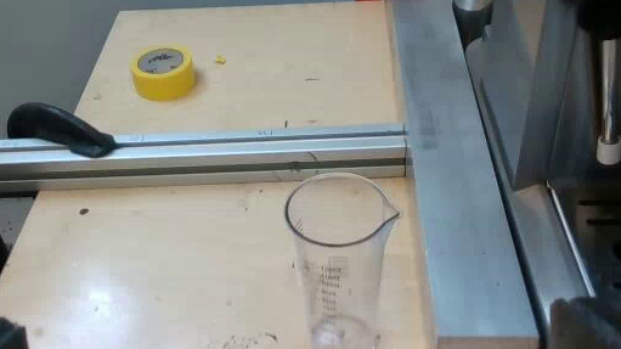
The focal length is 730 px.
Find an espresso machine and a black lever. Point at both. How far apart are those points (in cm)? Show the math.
Espresso machine: at (563, 69), depth ≈ 40.0 cm
Black lever: at (58, 127), depth ≈ 54.9 cm
Offset across the image ≈ 31.6 cm
Depth offset = 54.9 − 40.0 = 14.9 cm
Straight-line distance = √(offset across the image² + depth offset²) = √(31.6² + 14.9²) = 34.9 cm
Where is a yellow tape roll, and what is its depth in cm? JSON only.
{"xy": [163, 72], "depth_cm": 63.8}
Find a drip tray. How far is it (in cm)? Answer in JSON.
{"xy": [605, 240], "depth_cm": 40.8}
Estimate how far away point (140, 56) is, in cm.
65.9
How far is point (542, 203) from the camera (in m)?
0.44
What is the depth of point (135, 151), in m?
0.55
